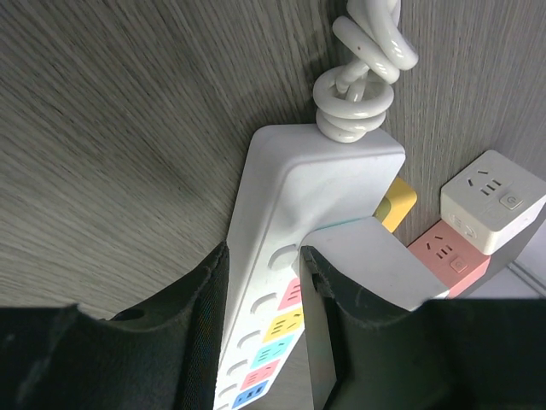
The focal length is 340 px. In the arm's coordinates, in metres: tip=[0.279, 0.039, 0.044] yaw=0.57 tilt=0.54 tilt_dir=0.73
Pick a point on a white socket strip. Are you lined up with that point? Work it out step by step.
White socket strip: at (308, 183)
Where the gripper would land: (258, 237)
Error right in the image ~ 0.022 m
Error up in the image ~ 0.027 m
Image right, in the arm's axes = (cos(yaw), sin(yaw)) = (cos(0.57), sin(0.57)) = (0.842, 0.540)
Image up, in the arm's axes = (-sin(yaw), cos(yaw)) = (-0.540, 0.842)
Move = error right * image right + error up * image up = 0.022 * (0.842, 0.540) + 0.027 * (-0.540, 0.842) = (0.004, 0.035) m
New position = tip + move = (0.279, 0.039) + (0.004, 0.035) = (0.283, 0.074) m
Length of the move = sqrt(0.004**2 + 0.035**2) = 0.035 m
Lined up (within 0.02 m)? 0.035 >= 0.02, so no
